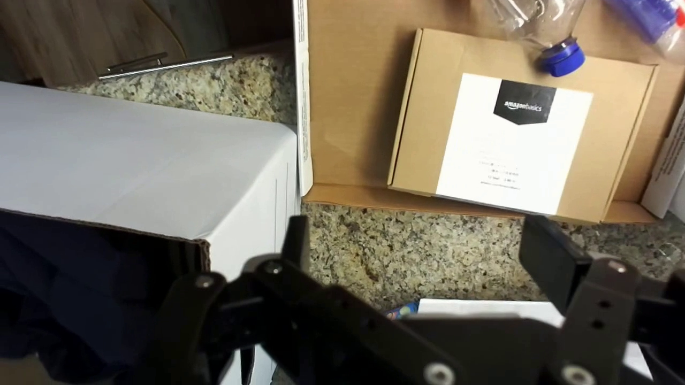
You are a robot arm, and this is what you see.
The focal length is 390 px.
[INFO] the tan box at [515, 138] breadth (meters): 0.144
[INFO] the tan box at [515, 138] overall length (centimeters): 22.5
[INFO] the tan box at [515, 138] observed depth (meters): 0.399
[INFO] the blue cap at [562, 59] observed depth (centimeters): 35.8
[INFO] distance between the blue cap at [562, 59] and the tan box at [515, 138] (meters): 0.082
